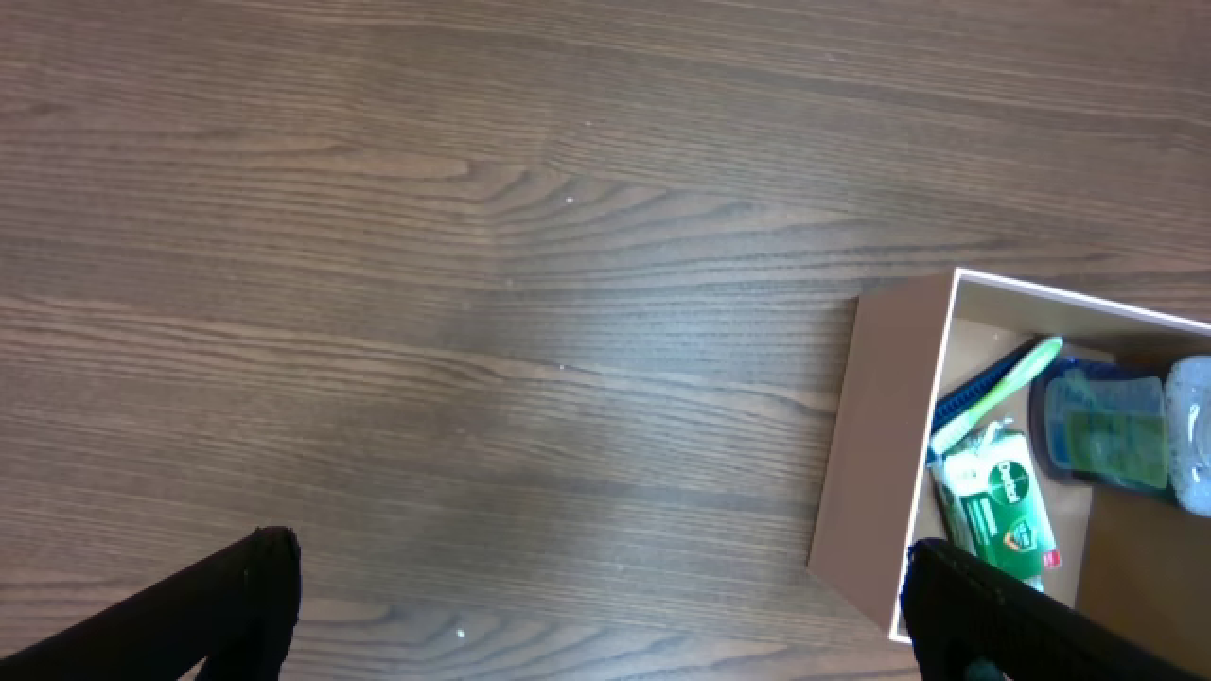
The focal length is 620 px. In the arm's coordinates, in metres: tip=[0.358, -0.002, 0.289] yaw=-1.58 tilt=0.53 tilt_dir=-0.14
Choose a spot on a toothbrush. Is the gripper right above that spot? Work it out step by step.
Toothbrush: at (1035, 360)
Where the gripper would land: (568, 429)
Offset right in the picture ≈ 0.300 m
Offset up in the picture ≈ 0.047 m
Picture right, in the arm's axes = (cos(yaw), sin(yaw)) = (cos(-1.58), sin(-1.58)) = (-0.009, -1.000)
Picture up, in the arm's axes = (-sin(yaw), cos(yaw)) = (1.000, -0.009)
Move = offset right * picture right + offset up * picture up = 0.300 * (-0.009, -1.000) + 0.047 * (1.000, -0.009) = (0.044, -0.300) m
Goal = tip + move = (0.358, -0.002) + (0.044, -0.300) = (0.402, -0.302) m
Distance to move = sqrt(0.044^2 + (-0.300)^2) = 0.303 m
Lined up (within 0.02 m)? 0.303 >= 0.02, so no
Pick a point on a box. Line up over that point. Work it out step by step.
Box: at (939, 324)
Where the gripper would land: (568, 429)
Offset right in the picture ≈ 0.185 m
Offset up in the picture ≈ 0.060 m
Picture right, in the arm's axes = (cos(yaw), sin(yaw)) = (cos(-1.58), sin(-1.58)) = (-0.009, -1.000)
Picture up, in the arm's axes = (-sin(yaw), cos(yaw)) = (1.000, -0.009)
Move = offset right * picture right + offset up * picture up = 0.185 * (-0.009, -1.000) + 0.060 * (1.000, -0.009) = (0.058, -0.186) m
Goal = tip + move = (0.358, -0.002) + (0.058, -0.186) = (0.416, -0.188) m
Distance to move = sqrt(0.058^2 + (-0.186)^2) = 0.195 m
Lined up before moving (within 0.02 m)? 0.195 >= 0.02, so no
